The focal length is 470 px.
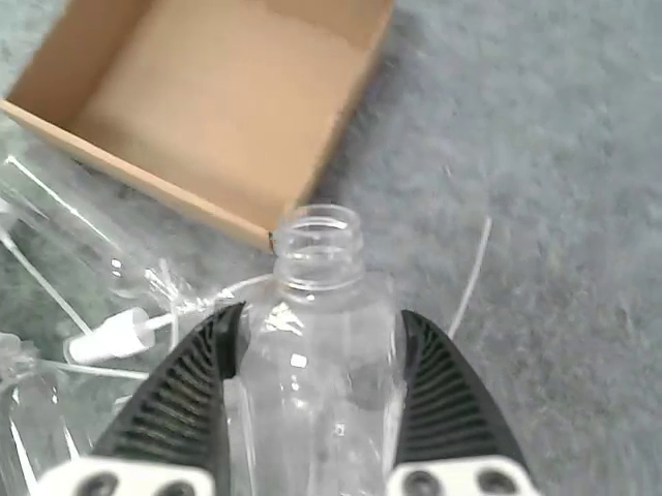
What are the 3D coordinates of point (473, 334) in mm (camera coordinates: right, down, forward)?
(76, 49, 266)

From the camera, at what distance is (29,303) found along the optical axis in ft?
0.899

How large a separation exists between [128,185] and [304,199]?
0.360 feet

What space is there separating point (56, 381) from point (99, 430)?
3.8 centimetres

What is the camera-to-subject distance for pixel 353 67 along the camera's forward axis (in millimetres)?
310

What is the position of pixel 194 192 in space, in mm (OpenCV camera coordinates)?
(-92, -35, 295)

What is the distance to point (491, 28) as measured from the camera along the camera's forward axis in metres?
0.319

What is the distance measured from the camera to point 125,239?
28.1 cm

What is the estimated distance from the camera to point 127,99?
1.021 feet

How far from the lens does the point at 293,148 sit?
299 millimetres

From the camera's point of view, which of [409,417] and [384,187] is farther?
[384,187]

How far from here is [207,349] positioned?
0.370ft

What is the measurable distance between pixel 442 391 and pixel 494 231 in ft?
0.643

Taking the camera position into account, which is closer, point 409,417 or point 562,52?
point 409,417

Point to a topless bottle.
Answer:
(321, 362)

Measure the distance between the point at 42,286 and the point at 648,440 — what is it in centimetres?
35.3

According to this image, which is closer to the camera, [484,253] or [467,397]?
[467,397]

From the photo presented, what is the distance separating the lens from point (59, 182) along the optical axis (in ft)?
0.956
